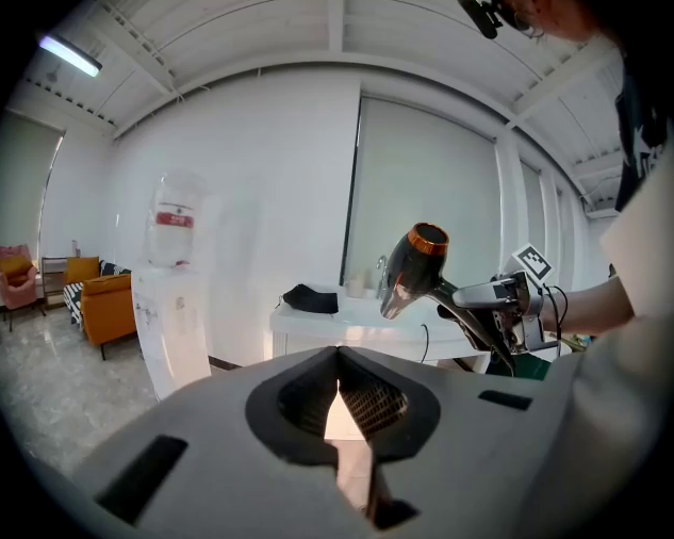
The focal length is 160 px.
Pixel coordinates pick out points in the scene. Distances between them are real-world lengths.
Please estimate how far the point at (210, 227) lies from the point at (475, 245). 211.2 cm
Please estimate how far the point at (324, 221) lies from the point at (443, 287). 83.7 cm
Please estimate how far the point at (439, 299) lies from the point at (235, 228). 114.4 cm
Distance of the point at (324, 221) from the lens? 95.1 cm
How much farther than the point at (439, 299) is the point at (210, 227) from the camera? 72.4 cm
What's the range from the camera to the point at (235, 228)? 94.5 cm
